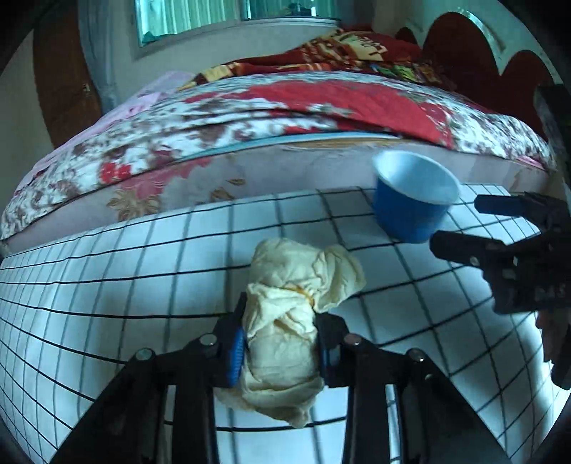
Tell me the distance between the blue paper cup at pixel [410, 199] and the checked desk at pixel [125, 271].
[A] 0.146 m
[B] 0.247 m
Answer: [B] 0.247 m
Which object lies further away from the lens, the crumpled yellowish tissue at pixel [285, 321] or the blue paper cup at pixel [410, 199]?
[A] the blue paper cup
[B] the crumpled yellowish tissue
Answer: [A] the blue paper cup
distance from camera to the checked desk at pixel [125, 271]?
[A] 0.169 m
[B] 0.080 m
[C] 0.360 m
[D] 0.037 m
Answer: [A] 0.169 m
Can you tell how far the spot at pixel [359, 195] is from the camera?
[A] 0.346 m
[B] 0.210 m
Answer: [B] 0.210 m
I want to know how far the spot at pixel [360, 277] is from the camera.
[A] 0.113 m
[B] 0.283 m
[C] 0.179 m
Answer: [A] 0.113 m
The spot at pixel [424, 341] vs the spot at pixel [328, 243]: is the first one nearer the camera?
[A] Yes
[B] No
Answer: [A] Yes
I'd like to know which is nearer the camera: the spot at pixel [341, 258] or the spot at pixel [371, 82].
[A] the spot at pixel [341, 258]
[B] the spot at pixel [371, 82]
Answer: [A] the spot at pixel [341, 258]
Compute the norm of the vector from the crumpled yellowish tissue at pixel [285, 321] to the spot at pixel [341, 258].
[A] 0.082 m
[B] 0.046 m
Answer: [B] 0.046 m
